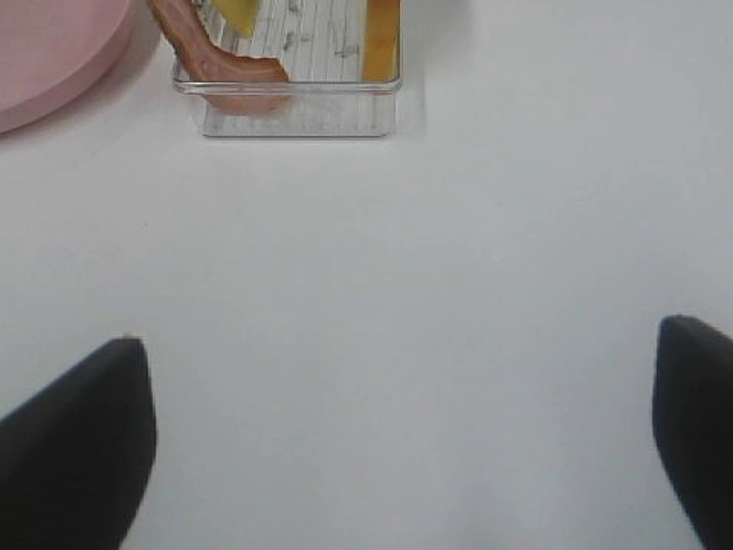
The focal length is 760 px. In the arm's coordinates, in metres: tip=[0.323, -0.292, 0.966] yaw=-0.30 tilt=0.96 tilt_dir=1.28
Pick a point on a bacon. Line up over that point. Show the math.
Bacon: at (203, 60)
Where the gripper would land: below the picture
Gap right in the picture ≈ -0.106 m
Gap up in the picture ≈ 0.272 m
Picture right, in the arm's axes = (cos(yaw), sin(yaw)) = (cos(-0.30), sin(-0.30)) = (0.955, -0.296)
Picture up, in the arm's axes = (-sin(yaw), cos(yaw)) = (0.296, 0.955)
Move = gap right · picture right + gap up · picture up = -0.106 · (0.955, -0.296) + 0.272 · (0.296, 0.955) = (-0.021, 0.291) m
Target = tip + move = (0.323, -0.292) + (-0.021, 0.291) = (0.302, -0.001) m
Distance to move = √((-0.021)² + 0.291²) = 0.292 m
Lined up before moving (within 0.02 m)? 0.292 ≥ 0.02, so no
